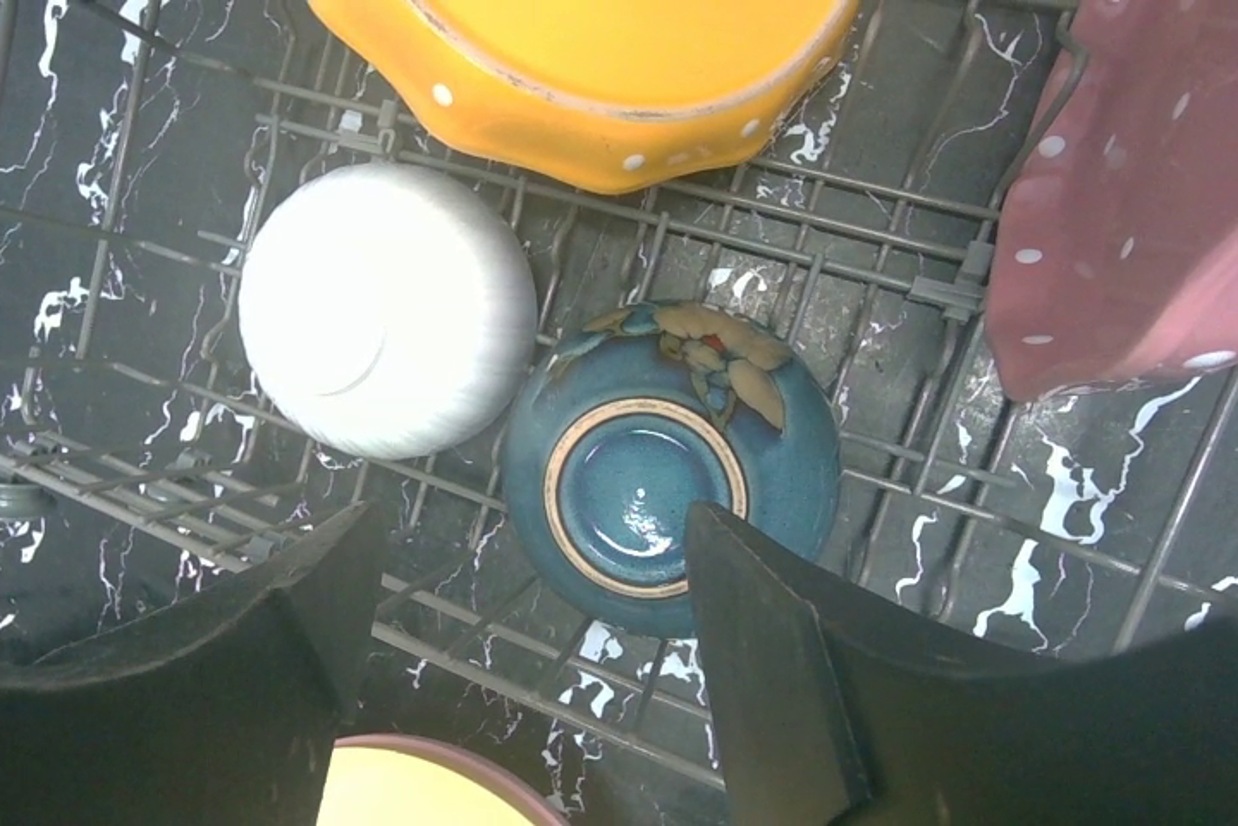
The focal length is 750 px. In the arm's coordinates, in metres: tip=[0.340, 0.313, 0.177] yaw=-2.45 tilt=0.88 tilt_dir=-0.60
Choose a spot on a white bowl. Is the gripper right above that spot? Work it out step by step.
White bowl: at (387, 291)
Going straight down, the gripper lands at: (616, 475)
Error right in the picture: about -0.077 m
Error up in the picture: about 0.060 m
Picture right, in the arm's axes = (cos(yaw), sin(yaw)) = (cos(-2.45), sin(-2.45)) = (-0.770, -0.638)
Picture up, in the arm's axes = (-sin(yaw), cos(yaw)) = (0.638, -0.770)
Move = error right * picture right + error up * picture up = -0.077 * (-0.770, -0.638) + 0.060 * (0.638, -0.770) = (0.098, 0.003) m
Goal = tip + move = (0.340, 0.313) + (0.098, 0.003) = (0.438, 0.316) m
Length of the move = sqrt(0.098^2 + 0.003^2) = 0.098 m
Lined up (within 0.02 m)? 0.098 >= 0.02, so no
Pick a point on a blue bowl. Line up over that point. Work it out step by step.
Blue bowl: at (671, 412)
Going straight down, the gripper lands at: (616, 475)
Error right in the picture: about 0.016 m
Error up in the picture: about 0.019 m
Picture right, in the arm's axes = (cos(yaw), sin(yaw)) = (cos(-2.45), sin(-2.45)) = (-0.770, -0.638)
Picture up, in the arm's axes = (-sin(yaw), cos(yaw)) = (0.638, -0.770)
Move = error right * picture right + error up * picture up = 0.016 * (-0.770, -0.638) + 0.019 * (0.638, -0.770) = (0.000, -0.025) m
Goal = tip + move = (0.340, 0.313) + (0.000, -0.025) = (0.340, 0.288) m
Length of the move = sqrt(0.000^2 + (-0.025)^2) = 0.025 m
Lined up already (within 0.02 m)? 0.025 >= 0.02, so no
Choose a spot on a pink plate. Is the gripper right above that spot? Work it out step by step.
Pink plate: at (1132, 248)
Going straight down, the gripper lands at: (616, 475)
Error right in the picture: about 0.127 m
Error up in the picture: about 0.058 m
Picture right, in the arm's axes = (cos(yaw), sin(yaw)) = (cos(-2.45), sin(-2.45)) = (-0.770, -0.638)
Picture up, in the arm's axes = (-sin(yaw), cos(yaw)) = (0.638, -0.770)
Move = error right * picture right + error up * picture up = 0.127 * (-0.770, -0.638) + 0.058 * (0.638, -0.770) = (-0.061, -0.126) m
Goal = tip + move = (0.340, 0.313) + (-0.061, -0.126) = (0.279, 0.187) m
Length of the move = sqrt((-0.061)^2 + (-0.126)^2) = 0.140 m
Lined up (within 0.02 m)? 0.140 >= 0.02, so no
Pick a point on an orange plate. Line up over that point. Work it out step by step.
Orange plate: at (619, 93)
Going straight down, the gripper lands at: (616, 475)
Error right in the picture: about 0.006 m
Error up in the picture: about 0.104 m
Picture right, in the arm's axes = (cos(yaw), sin(yaw)) = (cos(-2.45), sin(-2.45)) = (-0.770, -0.638)
Picture up, in the arm's axes = (-sin(yaw), cos(yaw)) = (0.638, -0.770)
Move = error right * picture right + error up * picture up = 0.006 * (-0.770, -0.638) + 0.104 * (0.638, -0.770) = (0.062, -0.084) m
Goal = tip + move = (0.340, 0.313) + (0.062, -0.084) = (0.402, 0.229) m
Length of the move = sqrt(0.062^2 + (-0.084)^2) = 0.104 m
Lined up already (within 0.02 m)? 0.104 >= 0.02, so no
